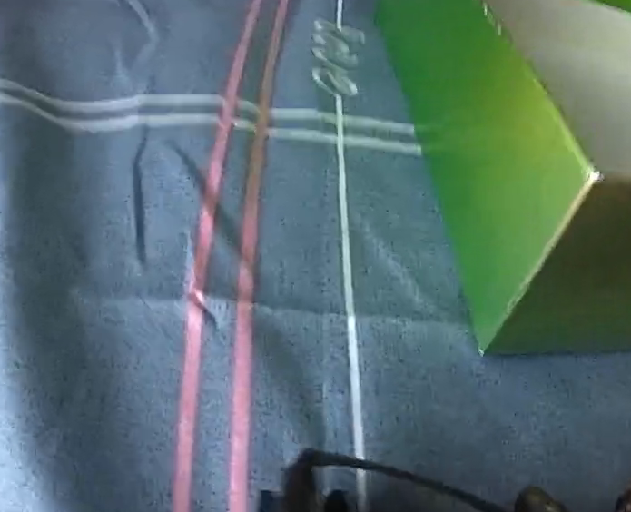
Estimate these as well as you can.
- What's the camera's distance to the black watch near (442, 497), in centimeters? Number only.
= 12.9
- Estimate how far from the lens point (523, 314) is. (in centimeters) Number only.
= 14.0
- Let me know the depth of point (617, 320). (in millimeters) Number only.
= 147
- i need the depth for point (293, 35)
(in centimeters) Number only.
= 26.6
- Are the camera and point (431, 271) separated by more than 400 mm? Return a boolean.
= false
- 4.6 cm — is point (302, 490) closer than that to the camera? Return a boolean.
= false
